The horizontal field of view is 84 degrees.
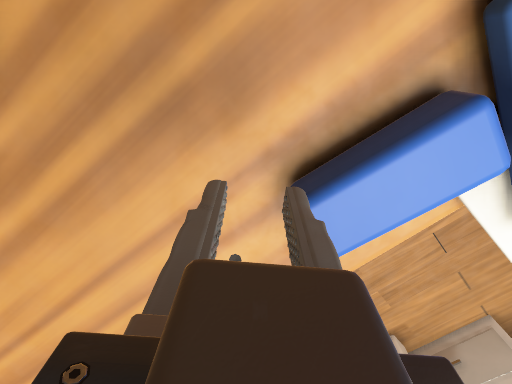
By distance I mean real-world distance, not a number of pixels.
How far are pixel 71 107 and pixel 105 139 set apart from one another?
0.031 m

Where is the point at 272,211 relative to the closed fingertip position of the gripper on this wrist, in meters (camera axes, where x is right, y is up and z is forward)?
(0.015, -0.014, 0.078)

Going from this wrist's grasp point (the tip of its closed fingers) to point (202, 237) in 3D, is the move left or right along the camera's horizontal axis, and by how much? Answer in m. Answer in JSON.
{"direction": "left", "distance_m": 0.020}

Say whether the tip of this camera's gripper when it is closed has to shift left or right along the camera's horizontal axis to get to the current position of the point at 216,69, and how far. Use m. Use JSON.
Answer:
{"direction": "left", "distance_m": 0.027}

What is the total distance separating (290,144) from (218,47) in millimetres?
85

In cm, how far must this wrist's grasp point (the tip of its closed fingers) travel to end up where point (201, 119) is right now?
8.3

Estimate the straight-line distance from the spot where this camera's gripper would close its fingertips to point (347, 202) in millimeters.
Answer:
67

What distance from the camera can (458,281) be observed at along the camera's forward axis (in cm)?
128.3

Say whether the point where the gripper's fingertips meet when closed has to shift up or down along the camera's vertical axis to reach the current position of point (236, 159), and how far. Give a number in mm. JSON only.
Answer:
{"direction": "up", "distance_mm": 28}

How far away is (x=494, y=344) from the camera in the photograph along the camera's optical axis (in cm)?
126.8

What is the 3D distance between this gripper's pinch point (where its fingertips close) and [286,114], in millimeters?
78

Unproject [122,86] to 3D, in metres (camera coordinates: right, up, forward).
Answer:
(-0.095, 0.075, 0.204)

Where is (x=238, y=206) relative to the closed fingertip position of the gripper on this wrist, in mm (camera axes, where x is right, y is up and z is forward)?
(-15, -10, 76)

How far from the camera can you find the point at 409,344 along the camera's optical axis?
4.768ft

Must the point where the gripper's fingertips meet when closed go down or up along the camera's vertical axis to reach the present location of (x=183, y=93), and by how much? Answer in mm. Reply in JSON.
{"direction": "up", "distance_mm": 74}

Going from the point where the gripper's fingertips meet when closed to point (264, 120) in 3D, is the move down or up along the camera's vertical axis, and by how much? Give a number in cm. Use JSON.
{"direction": "up", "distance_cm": 5.6}

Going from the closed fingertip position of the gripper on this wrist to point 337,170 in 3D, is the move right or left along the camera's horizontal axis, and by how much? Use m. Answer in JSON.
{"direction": "right", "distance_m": 0.057}

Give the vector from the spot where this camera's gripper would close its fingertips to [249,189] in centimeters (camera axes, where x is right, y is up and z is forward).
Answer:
(-0.5, 0.5, 6.9)

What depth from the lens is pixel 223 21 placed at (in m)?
0.188

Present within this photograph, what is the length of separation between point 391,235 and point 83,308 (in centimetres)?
31.1
